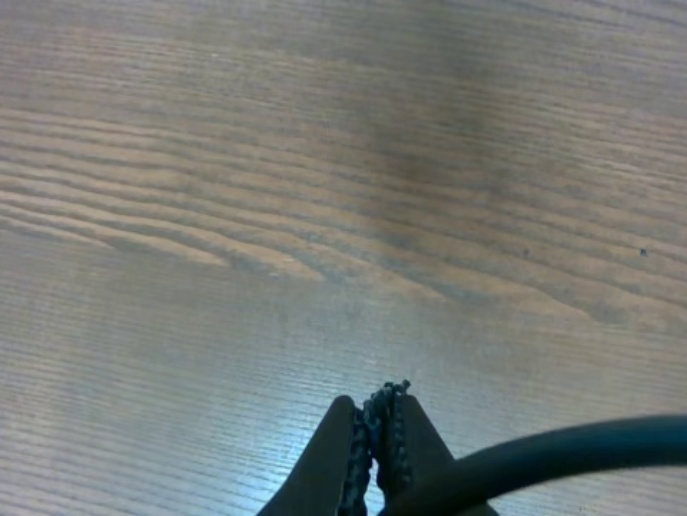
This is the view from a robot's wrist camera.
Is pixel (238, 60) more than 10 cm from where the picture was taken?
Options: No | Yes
Yes

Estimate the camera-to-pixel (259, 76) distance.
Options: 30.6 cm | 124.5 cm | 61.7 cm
30.6 cm

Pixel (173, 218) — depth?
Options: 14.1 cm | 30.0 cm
30.0 cm

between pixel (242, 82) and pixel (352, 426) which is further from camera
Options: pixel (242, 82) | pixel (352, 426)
pixel (242, 82)

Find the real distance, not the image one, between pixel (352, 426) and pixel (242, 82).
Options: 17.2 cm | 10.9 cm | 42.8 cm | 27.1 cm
27.1 cm

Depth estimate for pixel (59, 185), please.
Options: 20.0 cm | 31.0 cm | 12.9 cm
31.0 cm

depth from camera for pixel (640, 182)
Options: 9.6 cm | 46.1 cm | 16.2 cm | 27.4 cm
27.4 cm

